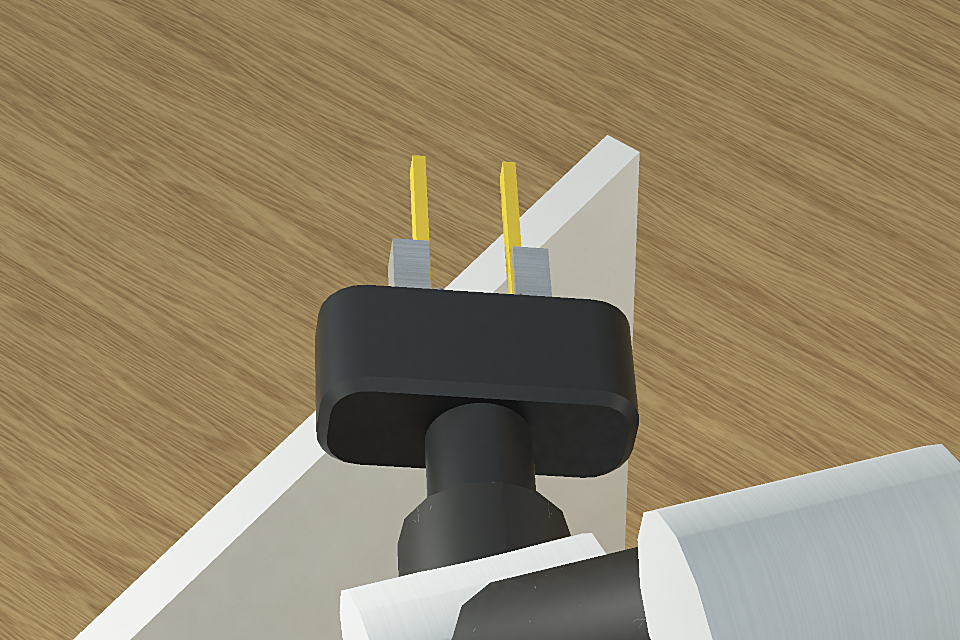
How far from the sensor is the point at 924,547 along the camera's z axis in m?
1.155

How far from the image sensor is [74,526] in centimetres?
274.9

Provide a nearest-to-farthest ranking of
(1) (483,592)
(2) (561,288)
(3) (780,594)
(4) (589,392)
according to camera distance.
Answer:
(3) (780,594), (1) (483,592), (4) (589,392), (2) (561,288)

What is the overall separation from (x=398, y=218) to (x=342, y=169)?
0.074 meters

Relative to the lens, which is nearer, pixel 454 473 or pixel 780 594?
pixel 780 594

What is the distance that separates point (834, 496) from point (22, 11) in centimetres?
205.7

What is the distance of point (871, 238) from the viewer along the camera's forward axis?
2.944m

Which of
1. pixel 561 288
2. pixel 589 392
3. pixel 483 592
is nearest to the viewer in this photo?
pixel 483 592

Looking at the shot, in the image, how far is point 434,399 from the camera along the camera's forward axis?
1489 millimetres

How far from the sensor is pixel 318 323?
60.22 inches

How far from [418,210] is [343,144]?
143.5cm

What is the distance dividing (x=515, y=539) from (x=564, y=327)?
132 millimetres

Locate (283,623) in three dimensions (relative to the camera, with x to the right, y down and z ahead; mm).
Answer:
(-94, 145, 1723)

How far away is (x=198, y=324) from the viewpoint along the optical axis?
2.886 meters

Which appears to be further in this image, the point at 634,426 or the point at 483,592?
the point at 634,426

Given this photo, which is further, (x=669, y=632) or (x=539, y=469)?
(x=539, y=469)

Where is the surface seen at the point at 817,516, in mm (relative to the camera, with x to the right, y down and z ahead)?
(108, 63, 1160)

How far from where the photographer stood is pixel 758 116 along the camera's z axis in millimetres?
3040

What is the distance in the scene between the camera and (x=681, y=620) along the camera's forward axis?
117.4 centimetres

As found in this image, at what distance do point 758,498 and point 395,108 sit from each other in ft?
6.228

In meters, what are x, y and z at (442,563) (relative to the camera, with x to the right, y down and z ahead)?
(-0.015, 0.095, 1.416)

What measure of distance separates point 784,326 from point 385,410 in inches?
55.77

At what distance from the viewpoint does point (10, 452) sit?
110.16 inches
